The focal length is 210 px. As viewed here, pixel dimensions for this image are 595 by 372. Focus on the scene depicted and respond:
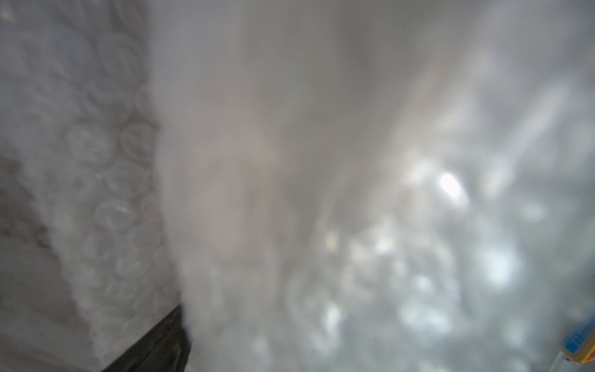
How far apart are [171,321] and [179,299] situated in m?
0.012

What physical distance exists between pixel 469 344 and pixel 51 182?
26.1cm

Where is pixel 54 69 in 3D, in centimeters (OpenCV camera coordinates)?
(-7.0, -3.4, 6.1)

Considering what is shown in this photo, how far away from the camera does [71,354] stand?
91 millimetres

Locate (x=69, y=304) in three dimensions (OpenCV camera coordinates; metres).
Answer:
(-0.091, 0.042, 0.084)

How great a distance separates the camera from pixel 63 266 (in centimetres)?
7.9

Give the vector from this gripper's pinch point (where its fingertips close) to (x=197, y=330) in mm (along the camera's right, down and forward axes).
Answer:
(-44, 8, -1)

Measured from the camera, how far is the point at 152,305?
88 millimetres

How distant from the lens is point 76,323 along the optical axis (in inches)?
3.42

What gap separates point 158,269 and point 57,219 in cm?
3.7

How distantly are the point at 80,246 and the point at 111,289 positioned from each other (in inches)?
0.77

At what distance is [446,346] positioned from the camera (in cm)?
6.7

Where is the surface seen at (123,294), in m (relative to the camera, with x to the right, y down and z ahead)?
(-0.070, 0.038, 0.085)

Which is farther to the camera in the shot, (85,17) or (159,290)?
(159,290)

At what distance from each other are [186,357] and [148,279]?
3.5cm

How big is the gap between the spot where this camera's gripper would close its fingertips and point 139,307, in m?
0.066

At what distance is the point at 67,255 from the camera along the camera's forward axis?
7.7 centimetres

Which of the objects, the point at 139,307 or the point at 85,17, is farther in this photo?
the point at 139,307

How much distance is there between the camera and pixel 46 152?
6.6cm

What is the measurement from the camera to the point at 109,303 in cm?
8.6

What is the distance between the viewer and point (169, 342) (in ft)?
0.252
